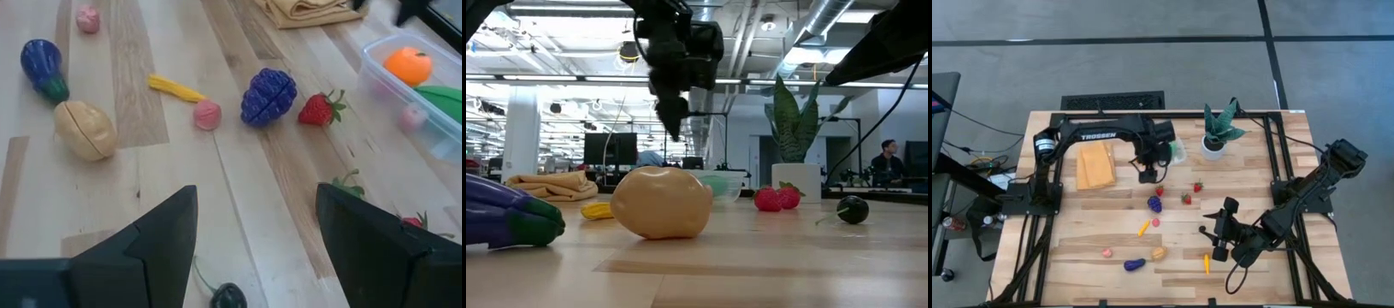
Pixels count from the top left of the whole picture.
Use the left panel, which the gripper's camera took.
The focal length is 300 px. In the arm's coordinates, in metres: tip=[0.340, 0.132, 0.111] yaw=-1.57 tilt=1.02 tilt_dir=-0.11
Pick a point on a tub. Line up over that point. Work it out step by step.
Tub: at (449, 97)
Spot straight below the gripper: (212, 280)
Error right in the picture ≈ 0.248 m
Error up in the picture ≈ 0.187 m
Picture right, in the arm's axes = (cos(yaw), sin(yaw)) = (cos(-1.57), sin(-1.57)) = (0.001, -1.000)
Picture up, in the arm's axes = (-sin(yaw), cos(yaw)) = (1.000, 0.001)
Move = error right * picture right + error up * picture up = 0.248 * (0.001, -1.000) + 0.187 * (1.000, 0.001) = (0.187, -0.248) m
New position = tip + move = (0.340, 0.132) + (0.187, -0.248) = (0.527, -0.116) m
Length of the move = sqrt(0.187^2 + (-0.248)^2) = 0.311 m
Lined up before moving (within 0.02 m)? 0.311 >= 0.02, so no
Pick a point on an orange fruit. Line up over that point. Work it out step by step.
Orange fruit: at (408, 66)
Spot straight below the gripper: (212, 280)
Error right in the picture ≈ 0.224 m
Error up in the picture ≈ 0.241 m
Picture right, in the arm's axes = (cos(yaw), sin(yaw)) = (cos(-1.57), sin(-1.57)) = (0.001, -1.000)
Picture up, in the arm's axes = (-sin(yaw), cos(yaw)) = (1.000, 0.001)
Move = error right * picture right + error up * picture up = 0.224 * (0.001, -1.000) + 0.241 * (1.000, 0.001) = (0.241, -0.224) m
New position = tip + move = (0.340, 0.132) + (0.241, -0.224) = (0.581, -0.092) m
Length of the move = sqrt(0.241^2 + (-0.224)^2) = 0.329 m
Lined up before moving (within 0.02 m)? 0.329 >= 0.02, so no
